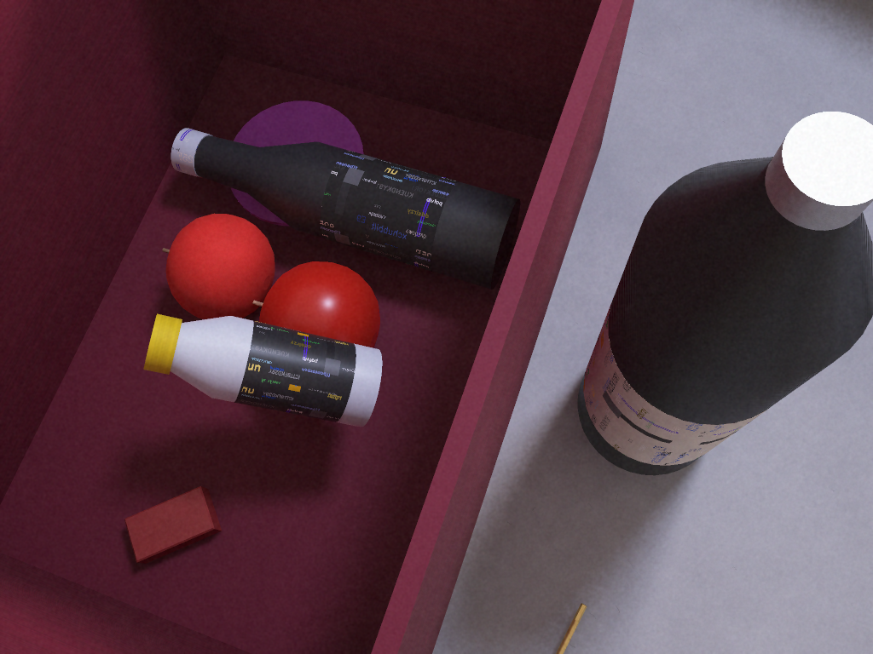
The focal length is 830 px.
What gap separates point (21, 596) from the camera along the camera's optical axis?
0.413m

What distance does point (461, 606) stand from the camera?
49.7 cm

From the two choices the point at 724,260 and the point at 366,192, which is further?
the point at 366,192

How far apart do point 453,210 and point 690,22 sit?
25.9 cm

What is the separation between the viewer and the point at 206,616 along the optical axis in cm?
50.3

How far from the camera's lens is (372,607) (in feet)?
1.633

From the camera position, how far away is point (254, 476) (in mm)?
528

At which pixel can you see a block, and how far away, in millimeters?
(172, 524), 506 millimeters

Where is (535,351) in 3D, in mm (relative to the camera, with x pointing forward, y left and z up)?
(544, -65, -16)

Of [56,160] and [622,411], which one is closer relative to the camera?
[622,411]

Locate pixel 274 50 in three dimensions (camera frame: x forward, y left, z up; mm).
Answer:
(601, 117, 200)

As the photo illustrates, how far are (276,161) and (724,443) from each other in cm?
33.3

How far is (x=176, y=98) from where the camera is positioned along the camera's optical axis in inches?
23.05

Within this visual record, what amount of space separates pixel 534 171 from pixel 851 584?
0.327 metres

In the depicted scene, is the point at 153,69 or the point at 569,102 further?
the point at 153,69

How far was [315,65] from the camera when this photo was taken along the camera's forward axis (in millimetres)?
602

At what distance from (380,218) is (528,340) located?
12.6 centimetres

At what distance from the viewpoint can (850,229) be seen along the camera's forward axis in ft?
0.828
